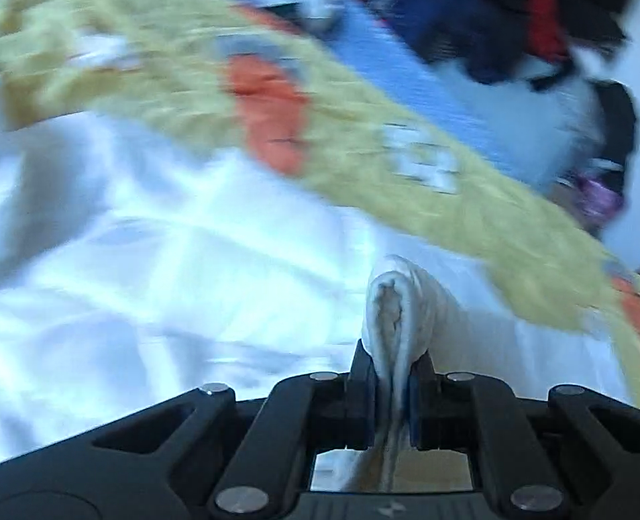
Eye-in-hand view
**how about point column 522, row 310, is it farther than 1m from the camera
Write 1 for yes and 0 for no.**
0

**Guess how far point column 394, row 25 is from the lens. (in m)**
1.234

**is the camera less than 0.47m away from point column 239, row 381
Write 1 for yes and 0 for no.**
1

